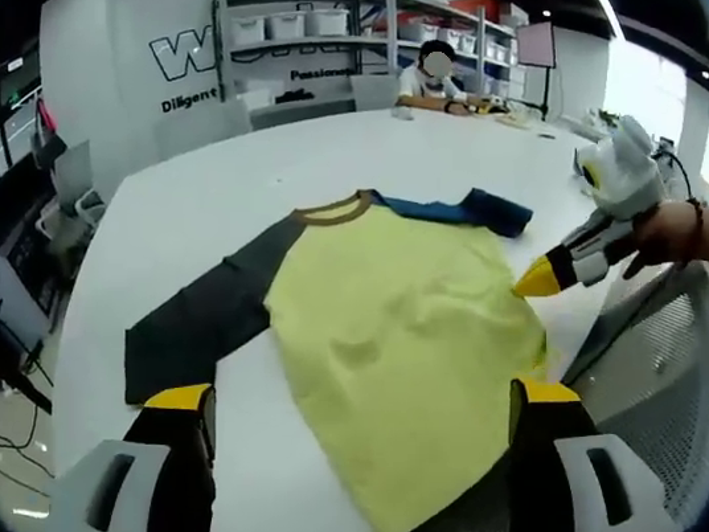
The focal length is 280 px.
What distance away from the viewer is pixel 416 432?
0.643 ft

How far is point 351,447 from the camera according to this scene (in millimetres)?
188

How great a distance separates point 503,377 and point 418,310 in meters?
0.116

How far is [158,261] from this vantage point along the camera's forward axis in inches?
14.65

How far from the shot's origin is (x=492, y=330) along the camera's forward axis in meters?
0.267

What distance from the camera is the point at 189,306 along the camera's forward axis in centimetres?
30.1

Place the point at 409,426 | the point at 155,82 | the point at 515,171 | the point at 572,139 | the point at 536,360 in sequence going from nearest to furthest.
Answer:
the point at 409,426, the point at 536,360, the point at 515,171, the point at 572,139, the point at 155,82

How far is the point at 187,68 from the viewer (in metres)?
1.700

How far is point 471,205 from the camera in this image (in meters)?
0.413

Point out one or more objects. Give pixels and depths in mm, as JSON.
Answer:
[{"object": "yellow shirt", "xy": [397, 340], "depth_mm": 265}]

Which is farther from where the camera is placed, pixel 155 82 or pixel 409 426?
pixel 155 82

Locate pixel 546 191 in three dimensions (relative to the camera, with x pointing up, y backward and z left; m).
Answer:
(0.173, -0.532, -0.455)

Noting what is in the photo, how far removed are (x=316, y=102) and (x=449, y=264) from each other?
214.9 cm

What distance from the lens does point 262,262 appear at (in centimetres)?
36.0

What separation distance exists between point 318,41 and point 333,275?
7.592 feet

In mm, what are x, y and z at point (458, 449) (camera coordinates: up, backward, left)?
(-148, -180, -84)

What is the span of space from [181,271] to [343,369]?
0.276 metres

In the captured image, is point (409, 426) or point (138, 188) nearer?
point (409, 426)
